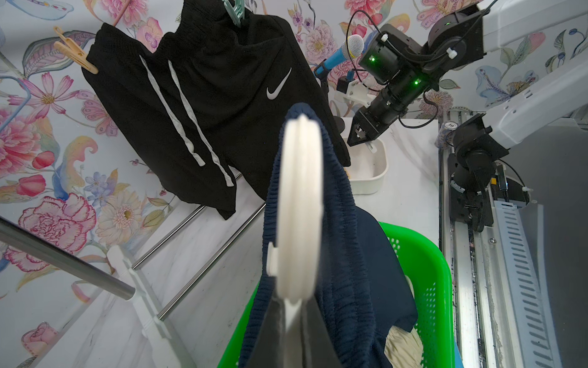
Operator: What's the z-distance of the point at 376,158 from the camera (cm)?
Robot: 59 cm
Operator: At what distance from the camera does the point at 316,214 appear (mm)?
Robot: 85 mm
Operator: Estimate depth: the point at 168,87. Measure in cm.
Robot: 37 cm
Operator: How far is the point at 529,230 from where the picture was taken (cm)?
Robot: 40 cm
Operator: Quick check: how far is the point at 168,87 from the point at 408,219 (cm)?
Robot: 54 cm
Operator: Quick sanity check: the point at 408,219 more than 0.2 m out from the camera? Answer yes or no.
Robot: Yes
